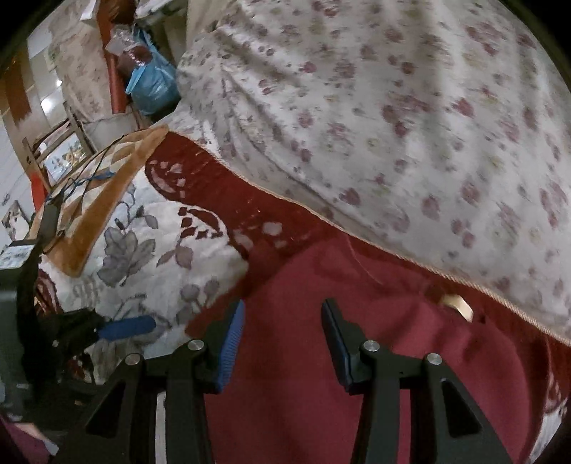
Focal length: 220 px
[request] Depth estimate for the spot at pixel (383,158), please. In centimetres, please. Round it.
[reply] 25 centimetres.
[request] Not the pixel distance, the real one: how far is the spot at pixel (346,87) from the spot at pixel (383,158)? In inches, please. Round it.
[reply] 5 inches.
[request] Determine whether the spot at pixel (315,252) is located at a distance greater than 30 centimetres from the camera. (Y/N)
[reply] N.
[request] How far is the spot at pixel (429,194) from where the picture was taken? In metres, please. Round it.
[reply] 0.22 metres.
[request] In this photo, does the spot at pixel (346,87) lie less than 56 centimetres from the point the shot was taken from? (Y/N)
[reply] Y.
